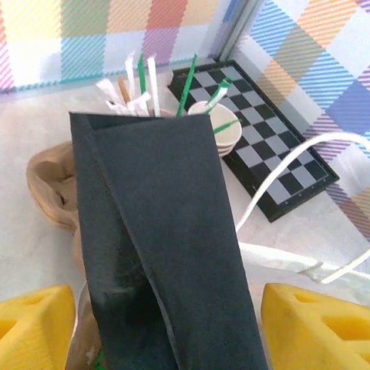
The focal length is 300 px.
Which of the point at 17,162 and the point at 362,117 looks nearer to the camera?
the point at 17,162

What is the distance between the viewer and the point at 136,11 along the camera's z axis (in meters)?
0.557

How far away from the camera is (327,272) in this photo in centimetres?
18.8

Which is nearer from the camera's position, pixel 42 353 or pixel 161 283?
pixel 42 353

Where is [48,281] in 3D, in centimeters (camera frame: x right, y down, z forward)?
(-17.5, 12.5, 37.7)

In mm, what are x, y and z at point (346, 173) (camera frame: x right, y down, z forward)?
(348, -26, 674)

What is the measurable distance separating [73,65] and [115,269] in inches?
21.96

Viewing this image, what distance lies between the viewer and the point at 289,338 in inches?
3.01

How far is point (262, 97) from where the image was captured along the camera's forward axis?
681 millimetres

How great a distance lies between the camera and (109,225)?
0.109 meters

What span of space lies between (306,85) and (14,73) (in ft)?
1.935

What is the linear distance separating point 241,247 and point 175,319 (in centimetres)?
7.8

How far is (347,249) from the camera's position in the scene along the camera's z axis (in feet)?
1.906

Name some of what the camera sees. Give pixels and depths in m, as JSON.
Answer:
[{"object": "black sheet", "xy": [154, 216], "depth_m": 0.113}]

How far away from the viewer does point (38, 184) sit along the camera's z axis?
1.161 feet

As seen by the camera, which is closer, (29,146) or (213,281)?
(213,281)

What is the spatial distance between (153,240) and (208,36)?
28.89 inches

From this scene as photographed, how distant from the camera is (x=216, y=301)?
12.5cm
